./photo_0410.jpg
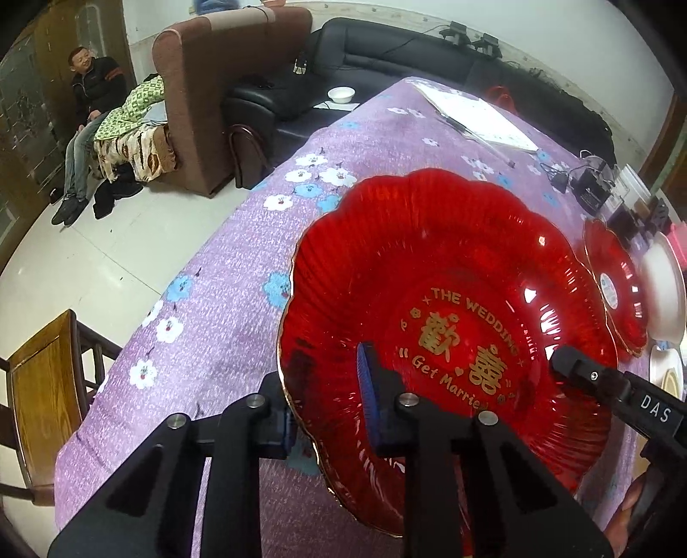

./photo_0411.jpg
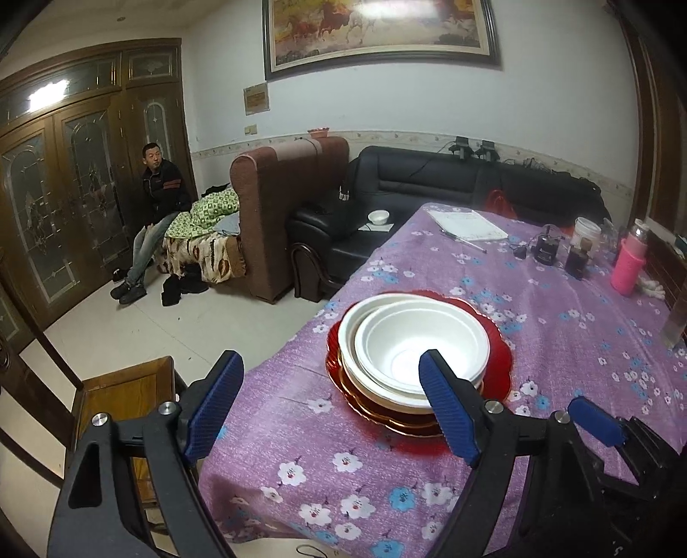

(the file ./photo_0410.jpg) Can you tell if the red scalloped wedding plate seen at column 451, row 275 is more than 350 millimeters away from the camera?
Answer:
Nope.
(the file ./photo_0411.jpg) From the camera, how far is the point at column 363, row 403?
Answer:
203 millimeters.
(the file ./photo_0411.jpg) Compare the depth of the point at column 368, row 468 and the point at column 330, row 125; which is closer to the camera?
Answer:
The point at column 368, row 468.
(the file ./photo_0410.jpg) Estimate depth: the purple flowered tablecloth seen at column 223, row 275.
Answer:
140 millimeters.
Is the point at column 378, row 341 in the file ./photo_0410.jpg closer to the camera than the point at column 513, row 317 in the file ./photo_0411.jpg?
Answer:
Yep.
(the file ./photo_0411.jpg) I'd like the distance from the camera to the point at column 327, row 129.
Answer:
1633 millimeters.
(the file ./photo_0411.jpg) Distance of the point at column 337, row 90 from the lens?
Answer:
1639 millimeters.
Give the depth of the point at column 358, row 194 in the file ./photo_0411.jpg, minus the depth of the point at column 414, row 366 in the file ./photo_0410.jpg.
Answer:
1534 millimeters.
